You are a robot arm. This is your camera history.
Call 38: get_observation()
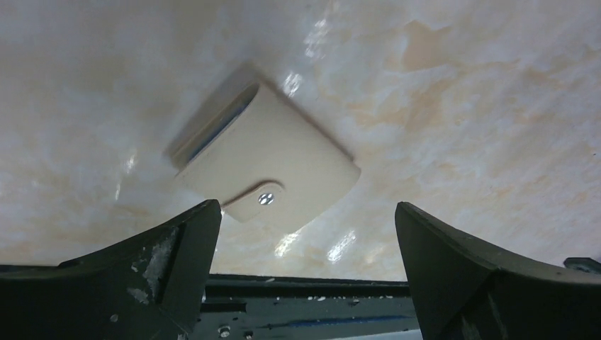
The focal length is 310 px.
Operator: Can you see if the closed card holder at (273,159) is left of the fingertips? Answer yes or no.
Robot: Yes
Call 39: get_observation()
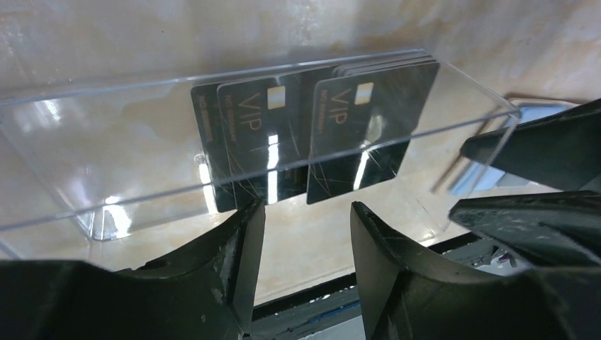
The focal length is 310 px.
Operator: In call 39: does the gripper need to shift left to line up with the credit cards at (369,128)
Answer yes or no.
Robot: No
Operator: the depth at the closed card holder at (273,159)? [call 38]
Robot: 18.5 cm
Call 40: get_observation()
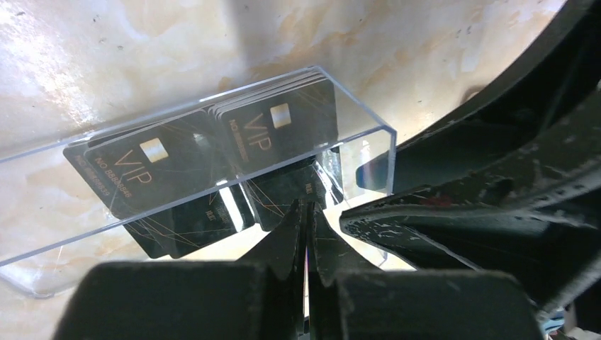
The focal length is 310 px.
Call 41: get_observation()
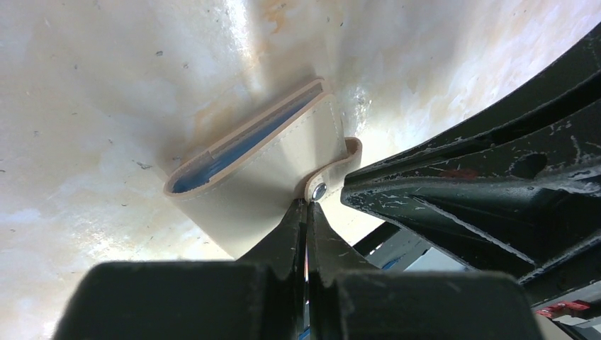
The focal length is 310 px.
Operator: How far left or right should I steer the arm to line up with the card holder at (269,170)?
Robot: 1.4 cm to the left
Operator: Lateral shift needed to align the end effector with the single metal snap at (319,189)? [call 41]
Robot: 0.7 cm to the right
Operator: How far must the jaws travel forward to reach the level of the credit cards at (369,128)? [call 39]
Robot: 4.7 cm
